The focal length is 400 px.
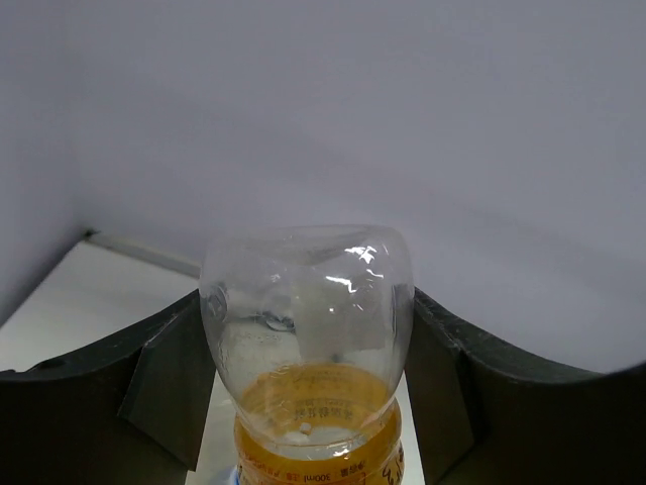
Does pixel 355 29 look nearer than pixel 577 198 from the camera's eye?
Yes

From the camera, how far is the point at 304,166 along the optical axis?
0.547 meters

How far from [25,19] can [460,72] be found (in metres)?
0.461

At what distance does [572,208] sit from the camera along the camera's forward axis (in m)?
0.541

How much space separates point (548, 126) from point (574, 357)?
48.9cm

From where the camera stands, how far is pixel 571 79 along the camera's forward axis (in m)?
0.437

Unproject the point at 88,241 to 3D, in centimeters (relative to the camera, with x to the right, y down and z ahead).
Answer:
(-39.3, -1.0, 64.9)

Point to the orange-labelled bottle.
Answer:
[308, 299]

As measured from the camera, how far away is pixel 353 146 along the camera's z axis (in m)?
0.519

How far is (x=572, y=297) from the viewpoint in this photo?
64.6cm

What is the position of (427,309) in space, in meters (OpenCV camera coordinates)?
(0.029, 0.018, 0.113)

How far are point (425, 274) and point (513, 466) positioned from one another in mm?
601

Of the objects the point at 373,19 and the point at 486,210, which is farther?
the point at 486,210

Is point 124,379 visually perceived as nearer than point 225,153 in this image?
Yes

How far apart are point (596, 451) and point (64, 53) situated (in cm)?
60.2

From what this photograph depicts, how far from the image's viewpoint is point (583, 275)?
2.013 feet

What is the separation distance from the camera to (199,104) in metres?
0.505

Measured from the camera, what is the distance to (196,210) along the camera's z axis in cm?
61.9
